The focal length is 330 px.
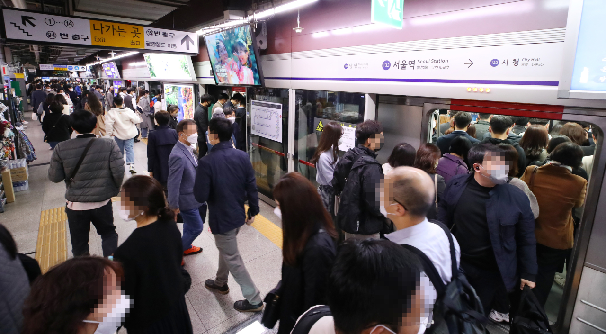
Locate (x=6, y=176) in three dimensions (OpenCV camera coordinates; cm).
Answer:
(-497, 17, 548)

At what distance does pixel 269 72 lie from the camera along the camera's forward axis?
5305 mm

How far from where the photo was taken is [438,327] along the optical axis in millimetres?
1267

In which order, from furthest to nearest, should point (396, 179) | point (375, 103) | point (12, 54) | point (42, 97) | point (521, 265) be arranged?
1. point (12, 54)
2. point (42, 97)
3. point (375, 103)
4. point (521, 265)
5. point (396, 179)

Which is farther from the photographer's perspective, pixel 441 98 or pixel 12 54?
pixel 12 54

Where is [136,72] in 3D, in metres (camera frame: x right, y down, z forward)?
(-6.36, -3.59, 12.43)

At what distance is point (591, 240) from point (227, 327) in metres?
2.92

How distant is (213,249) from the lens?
13.7 feet

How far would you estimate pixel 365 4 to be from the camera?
3.59 meters

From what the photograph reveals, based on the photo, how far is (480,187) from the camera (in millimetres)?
2328

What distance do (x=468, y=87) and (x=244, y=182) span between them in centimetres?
209

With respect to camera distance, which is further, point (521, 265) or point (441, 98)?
point (441, 98)

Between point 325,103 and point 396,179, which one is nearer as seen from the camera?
point 396,179

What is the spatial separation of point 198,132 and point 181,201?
10.8ft

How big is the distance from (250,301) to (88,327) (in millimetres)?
2017

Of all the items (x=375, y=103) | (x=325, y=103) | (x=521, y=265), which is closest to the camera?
(x=521, y=265)

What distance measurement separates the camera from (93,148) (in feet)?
10.2

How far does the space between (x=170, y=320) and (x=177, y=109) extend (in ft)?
19.3

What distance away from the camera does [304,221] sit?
1.75 metres

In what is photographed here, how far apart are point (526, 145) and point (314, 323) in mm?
3321

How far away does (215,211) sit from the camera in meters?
2.89

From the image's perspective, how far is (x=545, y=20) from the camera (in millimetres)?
2275

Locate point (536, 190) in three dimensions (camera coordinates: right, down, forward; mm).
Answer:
(1964, 195, 2744)
